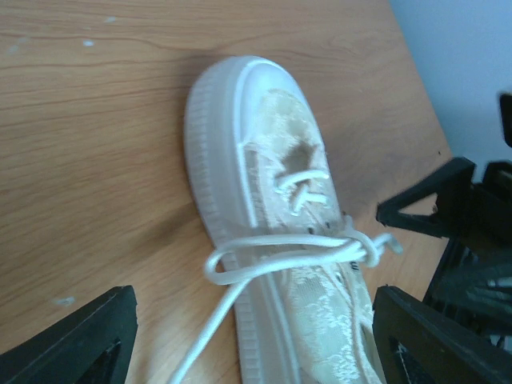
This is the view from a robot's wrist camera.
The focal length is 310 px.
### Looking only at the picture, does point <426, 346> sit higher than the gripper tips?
no

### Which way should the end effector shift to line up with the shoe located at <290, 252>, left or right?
right

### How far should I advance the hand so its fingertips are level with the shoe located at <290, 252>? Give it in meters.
0.058 meters

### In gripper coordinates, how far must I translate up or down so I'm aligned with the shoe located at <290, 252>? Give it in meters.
down by 0.021 meters

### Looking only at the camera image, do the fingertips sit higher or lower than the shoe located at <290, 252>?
lower

